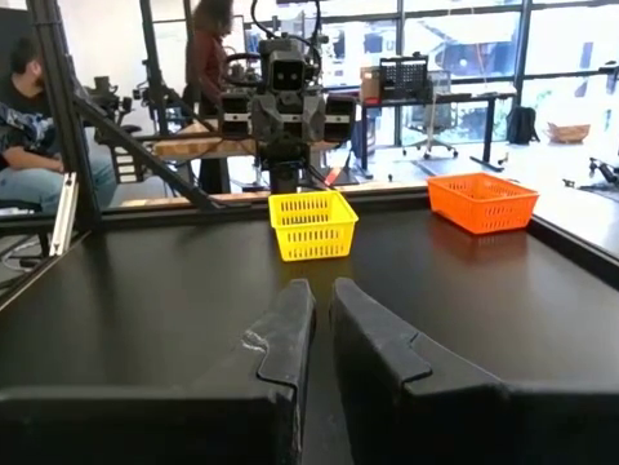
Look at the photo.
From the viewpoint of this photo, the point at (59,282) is 20.6 inches away.
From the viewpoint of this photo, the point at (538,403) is 1.4 inches away.
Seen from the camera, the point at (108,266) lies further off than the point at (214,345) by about 6.6 inches.
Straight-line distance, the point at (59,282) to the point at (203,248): 7.5 inches.
